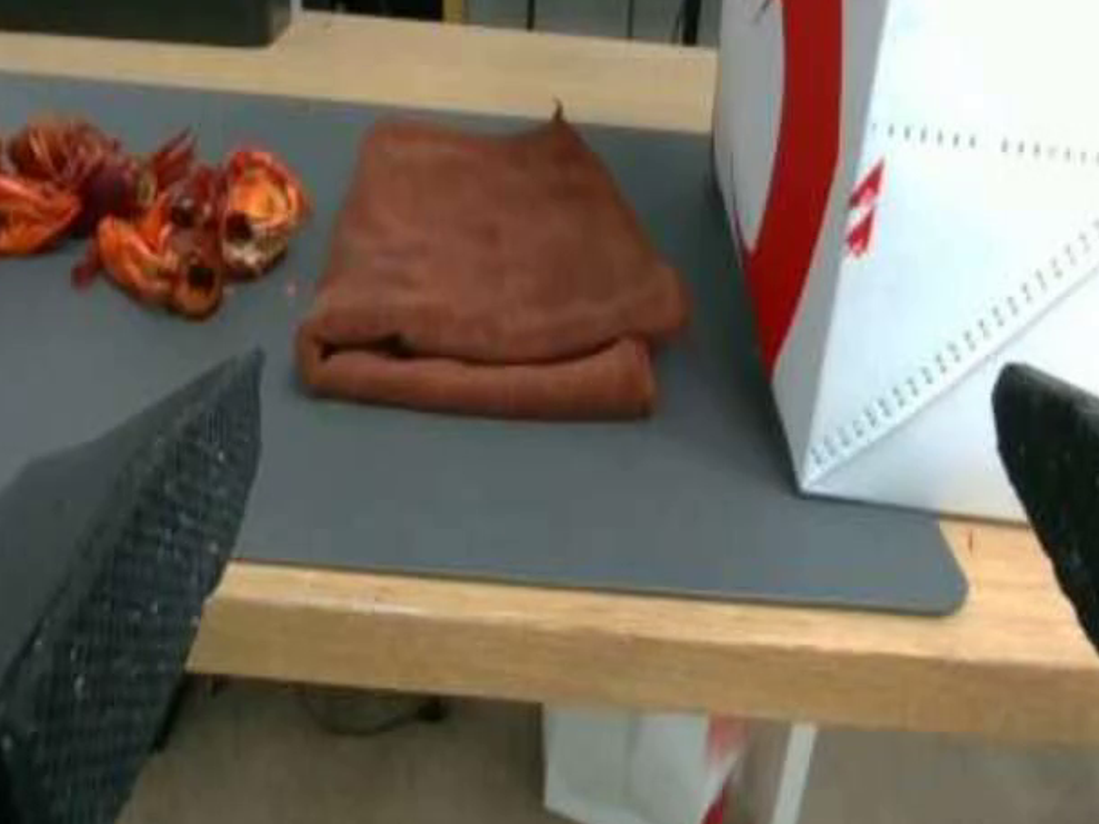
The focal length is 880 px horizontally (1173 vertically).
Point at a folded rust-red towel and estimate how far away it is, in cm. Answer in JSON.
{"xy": [496, 268], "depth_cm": 38.7}
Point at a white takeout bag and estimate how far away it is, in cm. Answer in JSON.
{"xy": [1090, 86], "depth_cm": 25.1}
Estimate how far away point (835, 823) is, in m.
1.154
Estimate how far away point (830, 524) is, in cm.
28.9
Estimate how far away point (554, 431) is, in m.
0.318
